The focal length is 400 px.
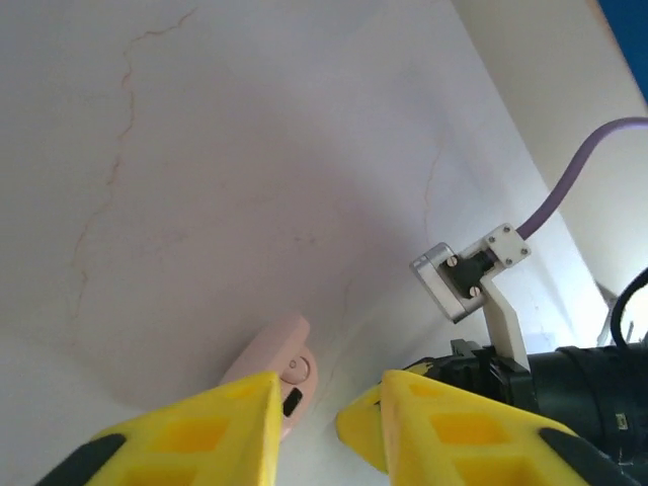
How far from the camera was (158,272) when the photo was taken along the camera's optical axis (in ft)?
0.698

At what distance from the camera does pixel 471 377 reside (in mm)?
202

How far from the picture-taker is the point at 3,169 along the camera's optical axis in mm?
184

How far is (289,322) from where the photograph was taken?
0.227 meters

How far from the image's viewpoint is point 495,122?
51.7 centimetres

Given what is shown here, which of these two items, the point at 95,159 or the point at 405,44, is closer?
the point at 95,159

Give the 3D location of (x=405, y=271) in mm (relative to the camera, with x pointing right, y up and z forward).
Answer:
(67, -24, 331)

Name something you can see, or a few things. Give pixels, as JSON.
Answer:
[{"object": "pink case", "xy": [275, 368]}]

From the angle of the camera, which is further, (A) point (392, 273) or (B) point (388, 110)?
(B) point (388, 110)

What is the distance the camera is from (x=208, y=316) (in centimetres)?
22.2

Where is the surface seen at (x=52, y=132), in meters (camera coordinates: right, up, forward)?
(-0.139, 0.056, 0.201)

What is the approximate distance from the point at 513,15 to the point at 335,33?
0.348 metres

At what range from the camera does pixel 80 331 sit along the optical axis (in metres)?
0.184

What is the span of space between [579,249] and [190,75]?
61.8 cm

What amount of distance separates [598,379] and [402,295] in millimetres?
148

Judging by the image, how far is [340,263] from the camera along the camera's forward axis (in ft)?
0.954

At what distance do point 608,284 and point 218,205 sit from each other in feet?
2.069

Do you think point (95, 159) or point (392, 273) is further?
point (392, 273)
